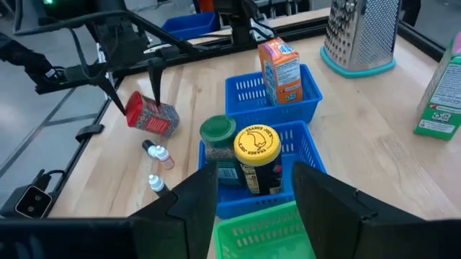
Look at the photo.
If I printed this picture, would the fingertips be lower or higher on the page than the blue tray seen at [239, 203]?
higher
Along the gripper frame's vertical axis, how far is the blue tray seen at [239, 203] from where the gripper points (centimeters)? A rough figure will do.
11 centimeters down
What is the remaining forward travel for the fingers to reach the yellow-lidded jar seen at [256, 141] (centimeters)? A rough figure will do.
13 centimeters
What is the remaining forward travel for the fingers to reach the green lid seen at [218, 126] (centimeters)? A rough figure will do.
17 centimeters
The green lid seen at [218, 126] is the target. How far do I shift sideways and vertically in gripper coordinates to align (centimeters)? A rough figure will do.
3 centimeters left, 4 centimeters down
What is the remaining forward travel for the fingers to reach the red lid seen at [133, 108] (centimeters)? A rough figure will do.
30 centimeters
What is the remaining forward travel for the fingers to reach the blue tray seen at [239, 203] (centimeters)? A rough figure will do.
12 centimeters
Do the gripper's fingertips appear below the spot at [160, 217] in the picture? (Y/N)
N
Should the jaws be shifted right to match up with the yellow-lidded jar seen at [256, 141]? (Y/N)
Y
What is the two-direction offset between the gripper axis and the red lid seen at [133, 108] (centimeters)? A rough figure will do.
18 centimeters left, 5 centimeters down
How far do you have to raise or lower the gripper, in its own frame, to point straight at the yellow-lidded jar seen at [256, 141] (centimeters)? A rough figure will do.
4 centimeters down
